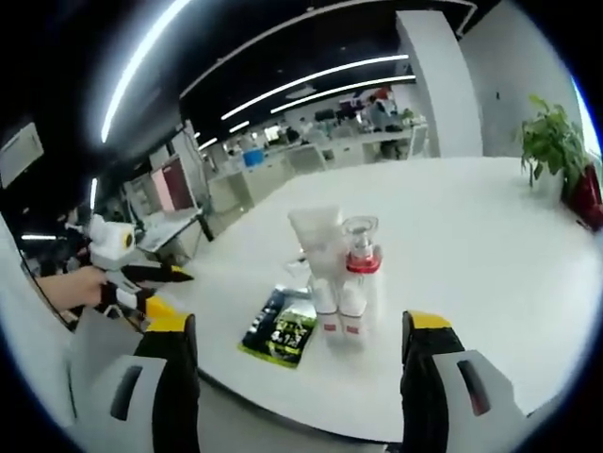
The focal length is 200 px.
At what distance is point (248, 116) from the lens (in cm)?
410.3

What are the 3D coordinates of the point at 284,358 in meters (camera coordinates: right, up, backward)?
(-0.021, -0.193, -0.250)

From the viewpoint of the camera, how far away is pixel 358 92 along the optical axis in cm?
353.2

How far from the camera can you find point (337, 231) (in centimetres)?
21.5

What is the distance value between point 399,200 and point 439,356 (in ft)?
2.01

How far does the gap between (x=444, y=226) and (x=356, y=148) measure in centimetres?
209.3

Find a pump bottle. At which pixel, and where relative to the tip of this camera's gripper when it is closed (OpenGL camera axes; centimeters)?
(362, 274), offset (5.6, 0.7, -7.0)

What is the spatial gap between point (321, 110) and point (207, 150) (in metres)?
2.95

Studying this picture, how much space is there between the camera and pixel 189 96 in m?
3.22

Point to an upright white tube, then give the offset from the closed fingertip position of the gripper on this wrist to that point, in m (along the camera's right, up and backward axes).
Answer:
(319, 247), offset (0.014, 0.032, -0.102)

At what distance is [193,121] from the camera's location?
12.843ft

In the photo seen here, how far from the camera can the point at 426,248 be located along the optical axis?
1.159ft

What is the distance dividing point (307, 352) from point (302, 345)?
13 millimetres

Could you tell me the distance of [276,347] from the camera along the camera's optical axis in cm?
27.0

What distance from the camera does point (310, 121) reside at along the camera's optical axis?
4137 millimetres

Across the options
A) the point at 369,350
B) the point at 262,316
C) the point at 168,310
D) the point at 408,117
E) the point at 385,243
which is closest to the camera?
the point at 168,310

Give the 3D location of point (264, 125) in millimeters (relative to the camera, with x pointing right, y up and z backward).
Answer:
(-805, 2436, -4271)

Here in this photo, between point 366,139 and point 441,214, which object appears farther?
point 366,139

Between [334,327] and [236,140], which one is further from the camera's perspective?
[236,140]
